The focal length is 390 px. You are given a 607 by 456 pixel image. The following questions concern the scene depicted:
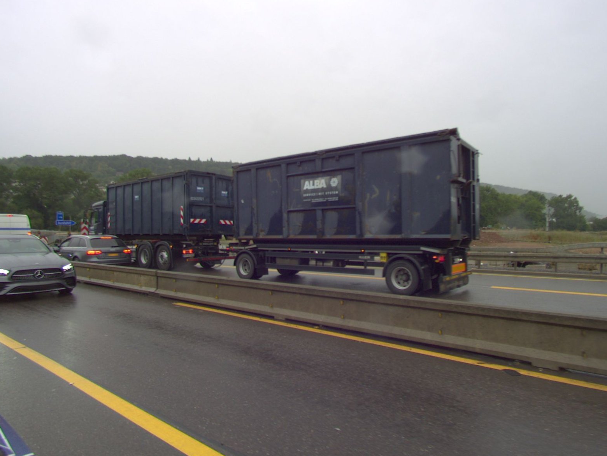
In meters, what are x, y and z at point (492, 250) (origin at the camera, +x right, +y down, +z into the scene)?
(4.70, 0.53, 9.65)

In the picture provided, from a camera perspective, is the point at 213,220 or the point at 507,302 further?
the point at 213,220

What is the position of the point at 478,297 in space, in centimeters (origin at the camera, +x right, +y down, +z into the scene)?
(365, 141, 813)

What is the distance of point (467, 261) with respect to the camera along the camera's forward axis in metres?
8.32

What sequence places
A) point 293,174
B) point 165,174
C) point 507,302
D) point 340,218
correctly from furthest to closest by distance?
point 165,174 → point 293,174 → point 340,218 → point 507,302

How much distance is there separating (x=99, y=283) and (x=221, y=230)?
4915 millimetres

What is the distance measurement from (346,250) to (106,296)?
665cm

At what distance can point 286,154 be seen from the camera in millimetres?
11160

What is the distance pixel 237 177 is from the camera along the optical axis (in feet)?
50.3

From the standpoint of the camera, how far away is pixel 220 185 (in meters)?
14.7

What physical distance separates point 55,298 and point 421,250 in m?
8.52

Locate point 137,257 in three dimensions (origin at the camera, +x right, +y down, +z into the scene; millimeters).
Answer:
(-5897, 1015, 13736)

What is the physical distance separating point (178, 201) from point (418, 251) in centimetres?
949

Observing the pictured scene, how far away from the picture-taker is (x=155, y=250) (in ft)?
51.4

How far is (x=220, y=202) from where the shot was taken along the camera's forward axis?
14.6 metres

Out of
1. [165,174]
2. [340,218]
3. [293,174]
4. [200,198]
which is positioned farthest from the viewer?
[165,174]

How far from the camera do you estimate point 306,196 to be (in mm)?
10884

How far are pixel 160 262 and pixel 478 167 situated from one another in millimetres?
12158

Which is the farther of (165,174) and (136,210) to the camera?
(136,210)

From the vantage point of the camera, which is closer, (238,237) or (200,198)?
(200,198)

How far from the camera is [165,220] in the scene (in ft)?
50.4

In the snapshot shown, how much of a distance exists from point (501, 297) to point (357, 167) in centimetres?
440

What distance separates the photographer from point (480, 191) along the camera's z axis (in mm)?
8138
